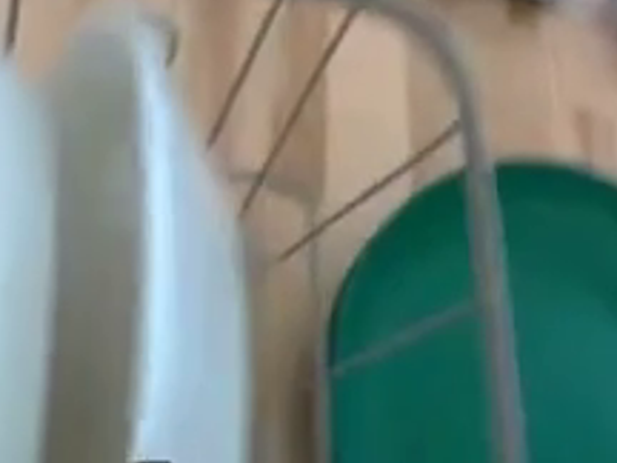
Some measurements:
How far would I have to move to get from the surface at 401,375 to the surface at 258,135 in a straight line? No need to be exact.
0.13 meters.
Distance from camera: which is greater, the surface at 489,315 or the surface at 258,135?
The surface at 258,135.
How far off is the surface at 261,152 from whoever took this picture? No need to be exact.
0.45 meters.
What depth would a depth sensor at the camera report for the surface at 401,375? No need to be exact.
0.42 meters.
